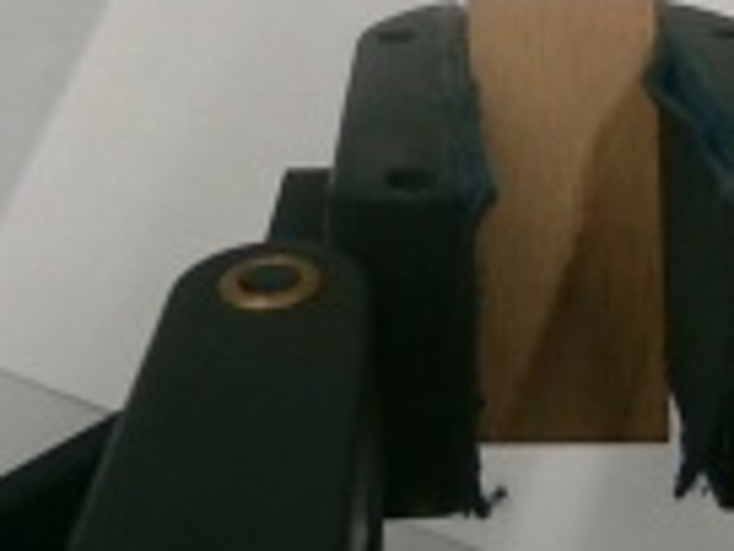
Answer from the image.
The distance from the camera to the brown block at [569, 207] is 9.9 cm.
The point at [2, 202] and the point at [639, 418] differ in depth, and the closer of them is the point at [639, 418].
Between the point at [348, 299] and the point at [110, 116], the one closer to the camera is the point at [348, 299].
